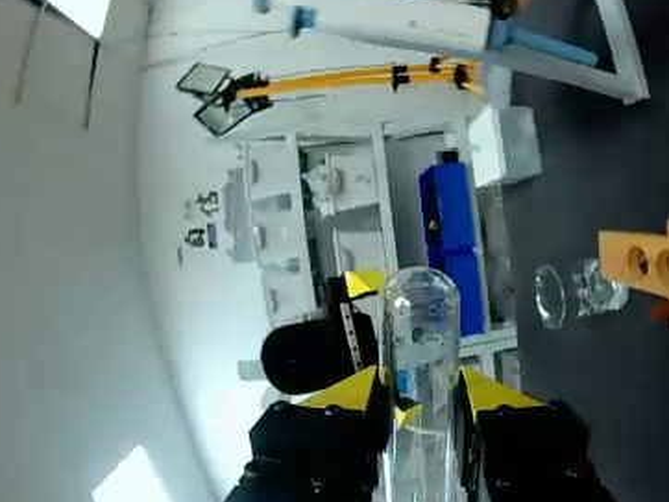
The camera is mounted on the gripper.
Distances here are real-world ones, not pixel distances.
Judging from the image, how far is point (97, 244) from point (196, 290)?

0.76 meters

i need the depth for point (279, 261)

1.94 meters

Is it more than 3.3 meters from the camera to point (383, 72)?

no

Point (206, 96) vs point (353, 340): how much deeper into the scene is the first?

1.25 meters

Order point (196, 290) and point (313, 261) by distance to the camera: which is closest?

point (313, 261)

